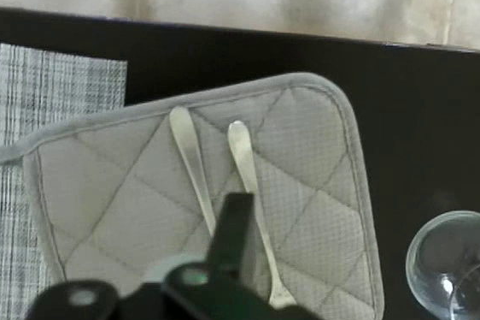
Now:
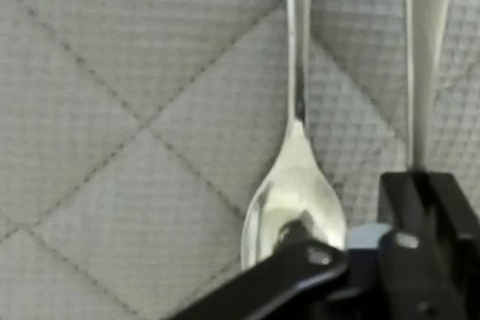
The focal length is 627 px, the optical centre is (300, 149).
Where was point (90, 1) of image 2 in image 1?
[123, 239]
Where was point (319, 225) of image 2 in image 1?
hidden
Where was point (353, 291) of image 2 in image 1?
on the gripper
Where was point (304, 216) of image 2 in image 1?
hidden
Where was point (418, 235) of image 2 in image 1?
on the gripper
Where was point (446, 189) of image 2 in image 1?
on the gripper
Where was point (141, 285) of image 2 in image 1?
out of view
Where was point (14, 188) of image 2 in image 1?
out of view
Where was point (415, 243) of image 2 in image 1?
on the gripper
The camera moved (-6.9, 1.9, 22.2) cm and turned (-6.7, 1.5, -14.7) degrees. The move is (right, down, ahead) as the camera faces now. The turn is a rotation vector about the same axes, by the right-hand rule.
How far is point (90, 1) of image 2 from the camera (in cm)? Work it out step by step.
Same point in image 1: (123, 239)
Lens distortion: small
Without the rotation = (123, 239) rotated by (6.7, -1.5, 14.7) degrees = (99, 116)
Parallax in y = 116 - 1 = 115 px
Pixels from centre = 116 - 149 = -33 px
Depth = (focal length * move down - pixels from centre * move ahead) / parallax = (627 * 1.9 - (-33) * 22.2) / 115 = (1191.3 - (-732.6)) / 115 = 1923.9 / 115 = 16.7 cm
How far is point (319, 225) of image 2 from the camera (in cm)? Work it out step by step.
Same point in image 1: hidden, so can't triangulate
Depth by eye: about 18.0 cm
